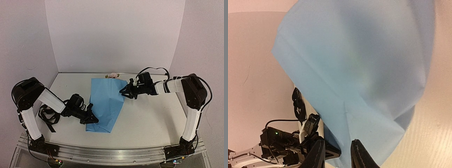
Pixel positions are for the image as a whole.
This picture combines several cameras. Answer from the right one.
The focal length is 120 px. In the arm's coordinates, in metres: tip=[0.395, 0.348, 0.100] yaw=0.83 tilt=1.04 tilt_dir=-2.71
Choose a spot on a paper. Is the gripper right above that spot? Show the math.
Paper: pixel (361, 63)
Where the gripper would land: (399, 116)
Gap right in the image: about -0.073 m
Gap up in the image: about 0.073 m
Image right, in the arm's axes = (cos(yaw), sin(yaw)) = (cos(0.83), sin(0.83)) = (0.675, 0.738)
Image up, in the arm's axes = (-sin(yaw), cos(yaw)) = (-0.738, 0.675)
Move = gap right * image right + gap up * image up = -0.073 * (0.675, 0.738) + 0.073 * (-0.738, 0.675) = (-0.103, -0.005) m
New position = tip + move = (0.395, 0.348) + (-0.103, -0.005) = (0.292, 0.343) m
Length of the move = sqrt((-0.103)^2 + (-0.005)^2) = 0.103 m
Lined up (within 0.02 m)? 0.103 >= 0.02, so no
